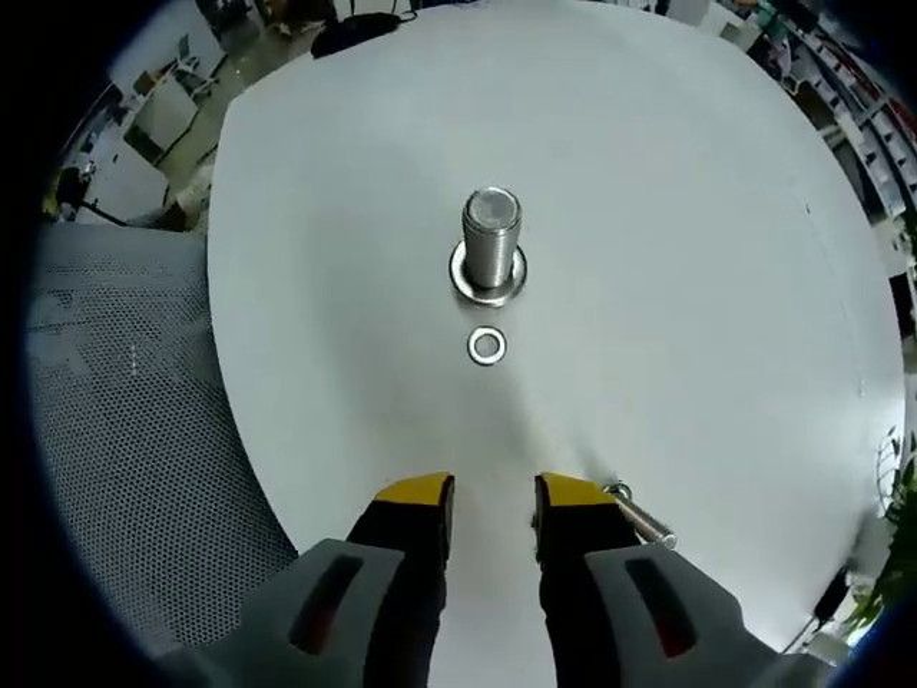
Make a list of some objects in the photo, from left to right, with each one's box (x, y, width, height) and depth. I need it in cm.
1. silver metal washer: [450, 241, 77, 67]; 13.9 cm
2. silver metal bolt: [463, 186, 59, 104]; 9.0 cm
3. silver metal washer: [467, 325, 40, 42]; 15.2 cm
4. silver metal bolt: [602, 482, 76, 67]; 9.3 cm

